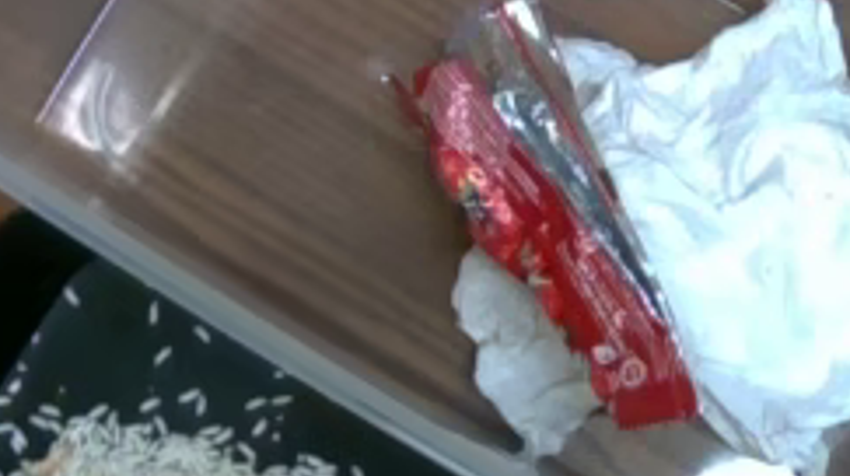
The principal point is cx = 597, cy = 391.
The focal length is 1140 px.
Give the 3D coordinates of the red wrapper relative to the camera origin, in millimetres, with the axis convention x right, y down, z forward.
Answer: (-31, -84, 322)
